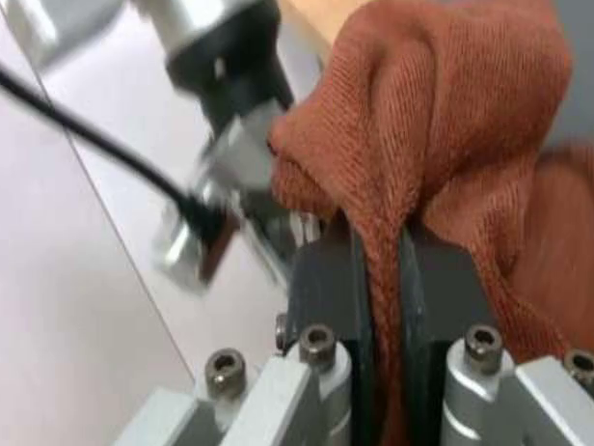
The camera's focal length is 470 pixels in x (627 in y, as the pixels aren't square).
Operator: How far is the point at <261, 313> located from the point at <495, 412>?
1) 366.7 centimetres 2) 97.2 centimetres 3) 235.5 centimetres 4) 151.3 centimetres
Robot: 2
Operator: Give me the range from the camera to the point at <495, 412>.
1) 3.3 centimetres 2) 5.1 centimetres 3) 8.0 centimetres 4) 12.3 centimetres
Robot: 3
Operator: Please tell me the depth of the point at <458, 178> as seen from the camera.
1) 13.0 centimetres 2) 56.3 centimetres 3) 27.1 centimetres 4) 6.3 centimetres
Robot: 1
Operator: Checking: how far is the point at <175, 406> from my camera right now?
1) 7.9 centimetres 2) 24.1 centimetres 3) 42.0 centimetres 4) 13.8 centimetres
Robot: 1
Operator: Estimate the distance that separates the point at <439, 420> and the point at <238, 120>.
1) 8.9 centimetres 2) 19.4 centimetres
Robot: 2
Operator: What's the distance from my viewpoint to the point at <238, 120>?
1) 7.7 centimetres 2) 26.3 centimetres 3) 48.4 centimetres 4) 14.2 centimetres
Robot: 2
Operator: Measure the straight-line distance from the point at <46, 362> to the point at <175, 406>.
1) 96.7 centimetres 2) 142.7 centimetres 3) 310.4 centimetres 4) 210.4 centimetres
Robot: 1
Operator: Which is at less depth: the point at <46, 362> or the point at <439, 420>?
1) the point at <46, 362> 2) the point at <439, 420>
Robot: 2
